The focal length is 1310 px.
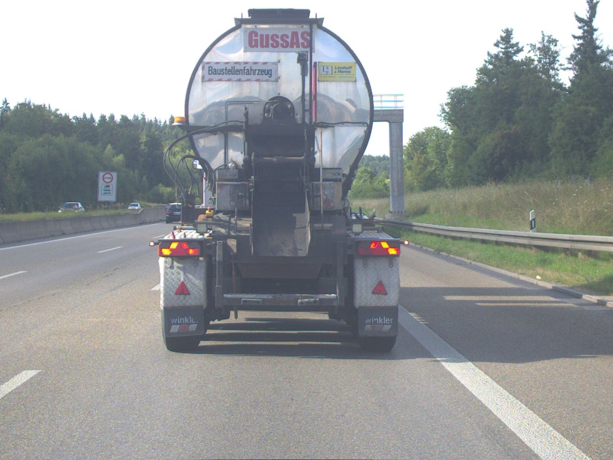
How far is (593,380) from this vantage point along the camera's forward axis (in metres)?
11.6

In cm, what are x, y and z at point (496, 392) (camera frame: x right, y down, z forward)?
(156, 132, 1082)

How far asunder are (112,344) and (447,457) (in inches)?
275

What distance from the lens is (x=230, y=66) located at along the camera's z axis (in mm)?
13654

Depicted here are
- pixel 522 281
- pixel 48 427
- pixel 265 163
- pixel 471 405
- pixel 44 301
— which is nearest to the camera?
pixel 48 427

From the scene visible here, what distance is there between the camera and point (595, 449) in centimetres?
836

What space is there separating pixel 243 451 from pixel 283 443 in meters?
0.34

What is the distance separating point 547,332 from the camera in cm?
1587

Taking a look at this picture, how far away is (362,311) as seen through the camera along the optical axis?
44.7ft

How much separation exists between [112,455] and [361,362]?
512 cm

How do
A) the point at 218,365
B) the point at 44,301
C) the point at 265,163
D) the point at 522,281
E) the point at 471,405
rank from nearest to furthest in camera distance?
the point at 471,405
the point at 218,365
the point at 265,163
the point at 44,301
the point at 522,281

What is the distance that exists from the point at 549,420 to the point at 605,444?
2.98ft

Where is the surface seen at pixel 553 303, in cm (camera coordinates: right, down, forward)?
(384, 113, 2048)

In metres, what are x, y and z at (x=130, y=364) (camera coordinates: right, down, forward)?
(-1.67, 1.27, 12.42)

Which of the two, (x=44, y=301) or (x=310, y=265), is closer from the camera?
(x=310, y=265)

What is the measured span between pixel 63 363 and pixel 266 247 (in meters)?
2.26

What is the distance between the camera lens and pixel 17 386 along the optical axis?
10931mm

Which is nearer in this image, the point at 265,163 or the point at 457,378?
the point at 457,378

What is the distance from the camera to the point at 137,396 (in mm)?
10405

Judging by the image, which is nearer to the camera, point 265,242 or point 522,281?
point 265,242

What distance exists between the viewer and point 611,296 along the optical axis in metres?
22.2

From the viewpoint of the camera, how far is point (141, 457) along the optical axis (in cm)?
793

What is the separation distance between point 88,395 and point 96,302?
33.6 feet
